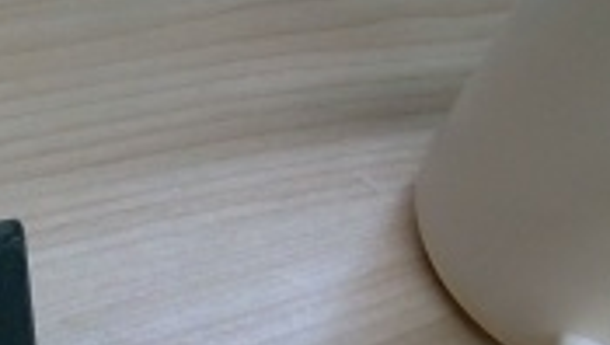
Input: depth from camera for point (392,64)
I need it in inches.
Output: 9.4 in
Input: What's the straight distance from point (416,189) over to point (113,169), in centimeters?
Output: 7.5 cm
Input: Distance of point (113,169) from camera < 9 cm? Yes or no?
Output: No
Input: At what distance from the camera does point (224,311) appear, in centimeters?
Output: 16.3 cm
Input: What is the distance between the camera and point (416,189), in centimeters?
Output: 19.1 cm
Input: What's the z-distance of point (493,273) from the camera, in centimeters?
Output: 16.1 cm
